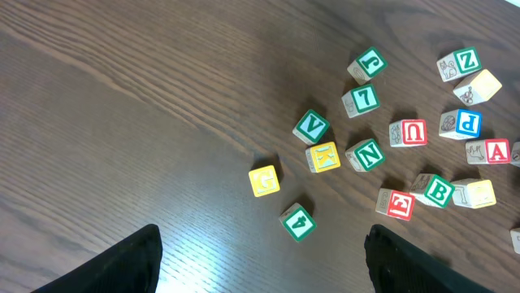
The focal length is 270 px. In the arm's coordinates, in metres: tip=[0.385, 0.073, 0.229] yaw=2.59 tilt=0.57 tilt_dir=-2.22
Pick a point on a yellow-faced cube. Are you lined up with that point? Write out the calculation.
Yellow-faced cube: at (262, 177)
Going straight down, the gripper lands at: (249, 194)
Offset right in the image ≈ 0.014 m
Offset up in the image ≈ 0.021 m
Image right, in the arm's axes = (cos(yaw), sin(yaw)) = (cos(2.59), sin(2.59)) = (-0.852, 0.524)
Image up, in the arm's axes = (-sin(yaw), cos(yaw)) = (-0.524, -0.852)
Move = offset right * image right + offset up * image up = 0.014 * (-0.852, 0.524) + 0.021 * (-0.524, -0.852) = (-0.023, -0.011) m
Goal = tip + move = (0.385, 0.073) + (-0.023, -0.011) = (0.362, 0.062) m
Distance to move = sqrt((-0.023)^2 + (-0.011)^2) = 0.025 m
Lined up (within 0.02 m)? 0.025 >= 0.02, so no
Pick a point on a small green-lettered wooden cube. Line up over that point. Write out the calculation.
Small green-lettered wooden cube: at (298, 223)
Going straight down, the gripper lands at: (249, 194)
Offset right in the image ≈ 0.055 m
Offset up in the image ≈ -0.030 m
Image right, in the arm's axes = (cos(yaw), sin(yaw)) = (cos(2.59), sin(2.59)) = (-0.852, 0.524)
Image up, in the arm's axes = (-sin(yaw), cos(yaw)) = (-0.524, -0.852)
Move = offset right * image right + offset up * image up = 0.055 * (-0.852, 0.524) + (-0.030) * (-0.524, -0.852) = (-0.031, 0.054) m
Goal = tip + move = (0.385, 0.073) + (-0.031, 0.054) = (0.354, 0.127) m
Distance to move = sqrt((-0.031)^2 + 0.054^2) = 0.062 m
Lined up before the move (within 0.02 m)? 0.062 >= 0.02, so no
